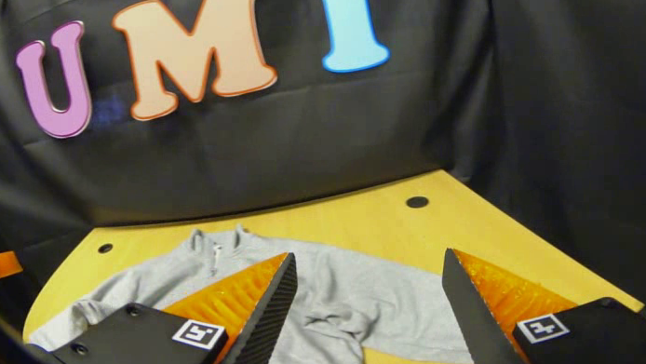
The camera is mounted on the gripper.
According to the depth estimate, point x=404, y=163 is 34.6 in from the camera.
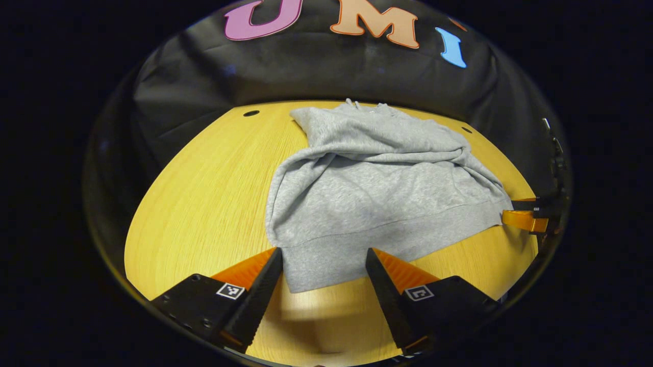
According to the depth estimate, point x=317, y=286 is 4.7 in from the camera.
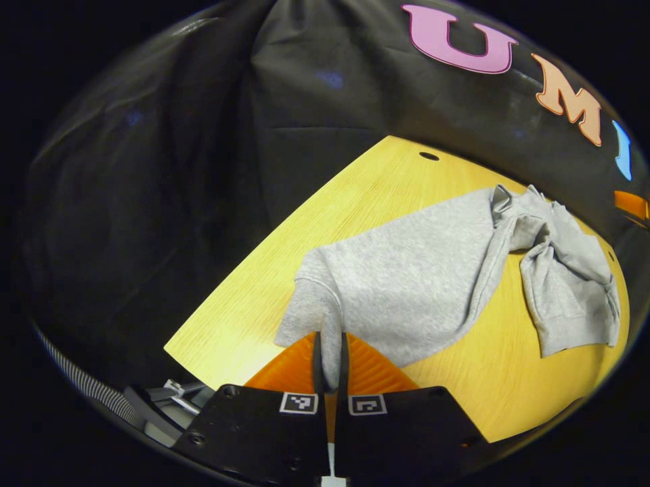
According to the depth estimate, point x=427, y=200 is 12.2 in from the camera.
